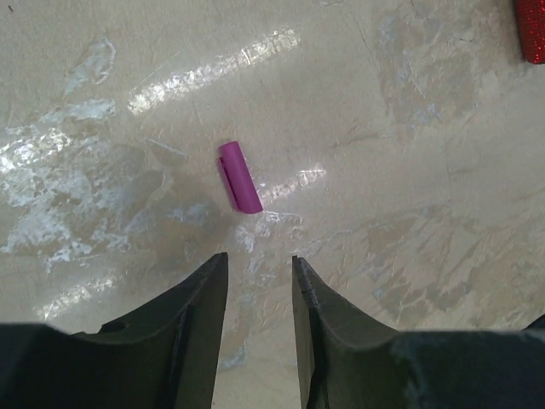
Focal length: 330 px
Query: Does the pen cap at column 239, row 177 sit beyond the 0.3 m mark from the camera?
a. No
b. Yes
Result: a. No
